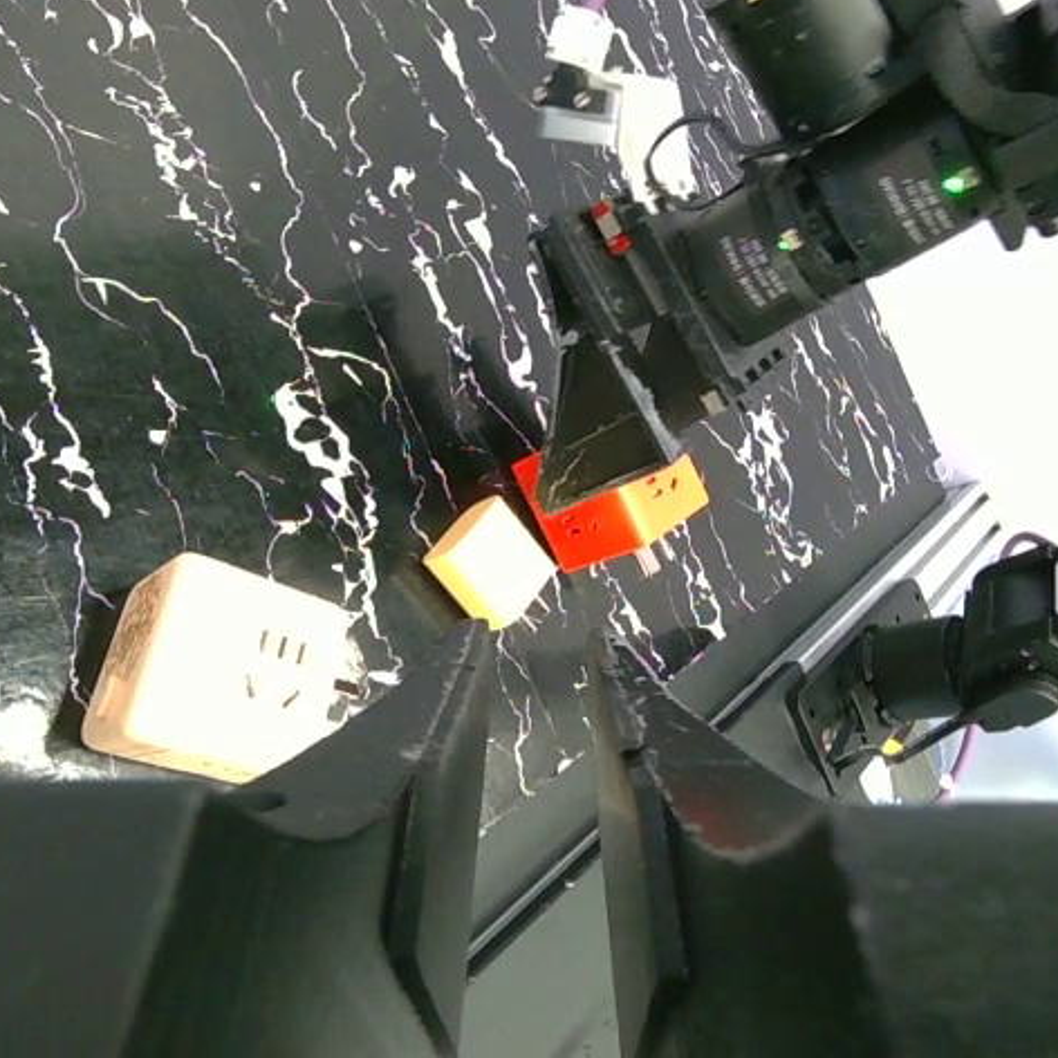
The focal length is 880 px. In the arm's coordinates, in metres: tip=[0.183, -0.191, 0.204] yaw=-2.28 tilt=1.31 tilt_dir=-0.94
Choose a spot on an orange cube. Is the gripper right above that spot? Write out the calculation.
Orange cube: pixel (615, 525)
Going straight down, the gripper lands at: (221, 726)
Error right in the picture ≈ 0.169 m
Error up in the picture ≈ 0.107 m
Picture right, in the arm's axes = (cos(yaw), sin(yaw)) = (cos(-2.28), sin(-2.28)) = (-0.651, -0.759)
Picture up, in the arm's axes = (-sin(yaw), cos(yaw)) = (0.759, -0.651)
Move = error right * picture right + error up * picture up = 0.169 * (-0.651, -0.759) + 0.107 * (0.759, -0.651) = (-0.029, -0.198) m
Target = tip + move = (0.183, -0.191) + (-0.029, -0.198) = (0.154, -0.389) m
Length of the move = sqrt((-0.029)^2 + (-0.198)^2) = 0.200 m
Lined up (within 0.02 m)? 0.200 >= 0.02, so no
